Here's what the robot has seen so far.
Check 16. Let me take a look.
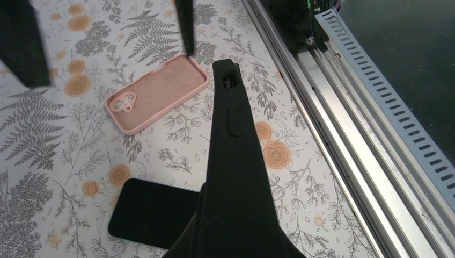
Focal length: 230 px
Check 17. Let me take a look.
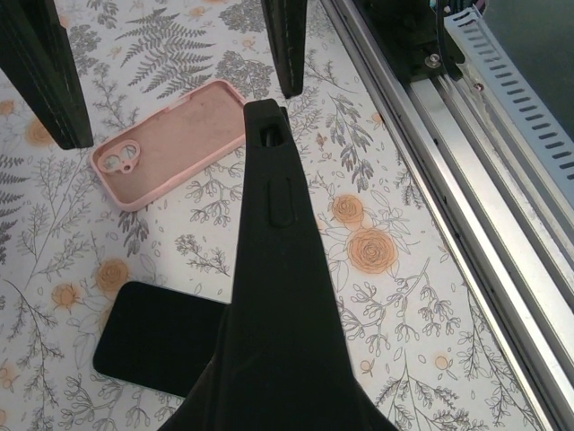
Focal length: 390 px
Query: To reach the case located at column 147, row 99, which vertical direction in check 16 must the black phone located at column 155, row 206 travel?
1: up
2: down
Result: 1
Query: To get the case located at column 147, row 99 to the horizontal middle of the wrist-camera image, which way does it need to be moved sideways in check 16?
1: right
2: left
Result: 1
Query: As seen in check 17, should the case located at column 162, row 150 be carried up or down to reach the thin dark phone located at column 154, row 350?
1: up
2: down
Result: 2
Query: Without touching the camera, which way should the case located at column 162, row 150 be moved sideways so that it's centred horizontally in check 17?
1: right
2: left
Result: 1
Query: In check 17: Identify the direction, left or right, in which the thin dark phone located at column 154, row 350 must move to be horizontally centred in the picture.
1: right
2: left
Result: 1
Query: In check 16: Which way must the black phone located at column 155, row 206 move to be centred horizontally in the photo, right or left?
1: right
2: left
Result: 1
